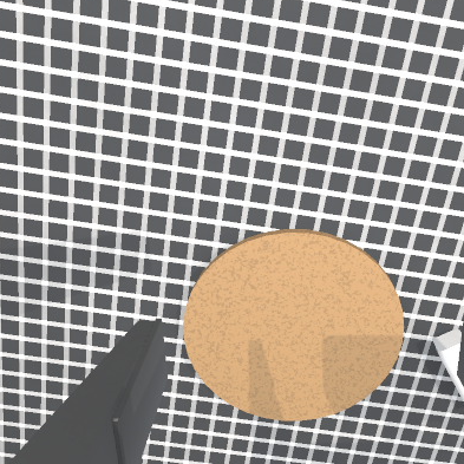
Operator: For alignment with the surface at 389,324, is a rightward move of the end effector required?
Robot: yes
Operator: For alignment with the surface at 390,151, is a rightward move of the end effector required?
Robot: yes
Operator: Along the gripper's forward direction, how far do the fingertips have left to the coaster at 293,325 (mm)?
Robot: Estimated 89 millimeters.
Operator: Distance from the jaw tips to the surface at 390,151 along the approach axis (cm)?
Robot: 9.3 centimeters more.
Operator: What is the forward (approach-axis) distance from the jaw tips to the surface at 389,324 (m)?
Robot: 0.090 meters along the approach axis.
